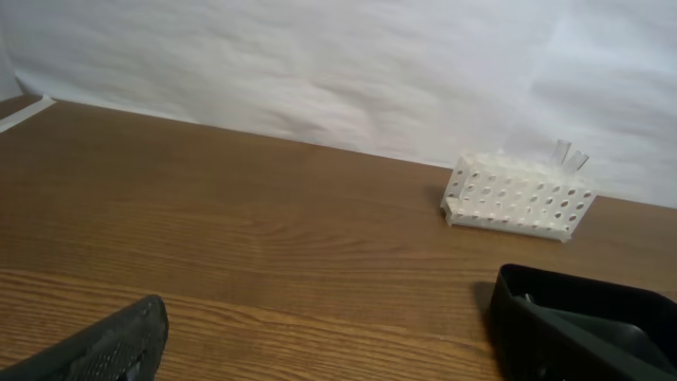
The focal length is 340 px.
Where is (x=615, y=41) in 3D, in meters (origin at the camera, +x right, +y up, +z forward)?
(0.442, 0.233, 0.529)

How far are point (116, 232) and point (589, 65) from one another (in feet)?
2.34

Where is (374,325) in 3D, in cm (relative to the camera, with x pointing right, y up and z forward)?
(4.0, -12.2, 31.2)

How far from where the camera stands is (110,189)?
1.390 feet

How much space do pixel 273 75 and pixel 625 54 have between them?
22.26 inches

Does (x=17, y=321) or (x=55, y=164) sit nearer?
(x=17, y=321)

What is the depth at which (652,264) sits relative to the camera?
0.47m

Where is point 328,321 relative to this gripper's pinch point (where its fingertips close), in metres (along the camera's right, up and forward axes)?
(-0.003, -0.081, 0.211)

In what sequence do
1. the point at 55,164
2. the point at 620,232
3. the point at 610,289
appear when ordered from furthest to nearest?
the point at 620,232, the point at 55,164, the point at 610,289

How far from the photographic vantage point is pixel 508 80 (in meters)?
0.57

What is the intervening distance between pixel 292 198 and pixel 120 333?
0.40 metres

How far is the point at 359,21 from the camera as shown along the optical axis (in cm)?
53.6

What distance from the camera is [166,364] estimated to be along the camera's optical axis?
25.1 centimetres

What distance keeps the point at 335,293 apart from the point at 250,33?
1.442 feet

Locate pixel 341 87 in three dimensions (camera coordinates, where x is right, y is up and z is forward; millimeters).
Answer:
(17, 179, 590)

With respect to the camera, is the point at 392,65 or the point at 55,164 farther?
the point at 392,65

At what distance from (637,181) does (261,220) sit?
693 millimetres

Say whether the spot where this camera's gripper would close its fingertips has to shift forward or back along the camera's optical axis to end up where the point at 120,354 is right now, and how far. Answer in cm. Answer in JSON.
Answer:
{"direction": "back", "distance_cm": 1.7}

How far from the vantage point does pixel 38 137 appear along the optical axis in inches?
19.96

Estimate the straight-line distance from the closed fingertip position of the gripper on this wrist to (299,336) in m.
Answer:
0.21

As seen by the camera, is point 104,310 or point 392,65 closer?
point 104,310

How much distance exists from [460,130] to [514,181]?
19.1cm

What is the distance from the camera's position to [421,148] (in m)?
0.64

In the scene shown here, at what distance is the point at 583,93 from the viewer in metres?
0.57

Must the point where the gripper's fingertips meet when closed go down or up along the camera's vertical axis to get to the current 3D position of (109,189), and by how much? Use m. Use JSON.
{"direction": "up", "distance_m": 0.038}

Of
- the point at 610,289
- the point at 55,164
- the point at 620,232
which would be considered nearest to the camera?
the point at 610,289

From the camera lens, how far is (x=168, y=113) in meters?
0.63
